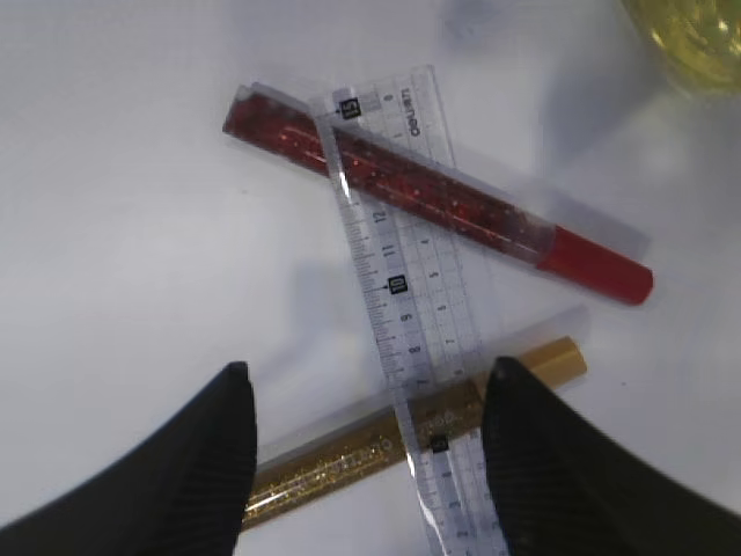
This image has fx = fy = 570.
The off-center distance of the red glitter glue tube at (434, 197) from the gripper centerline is 20 millimeters to the right.
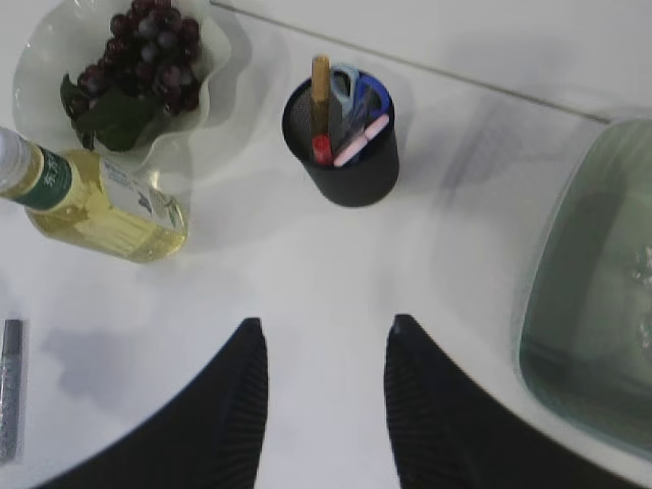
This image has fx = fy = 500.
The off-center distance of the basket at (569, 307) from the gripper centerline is 192 millimeters to the right.
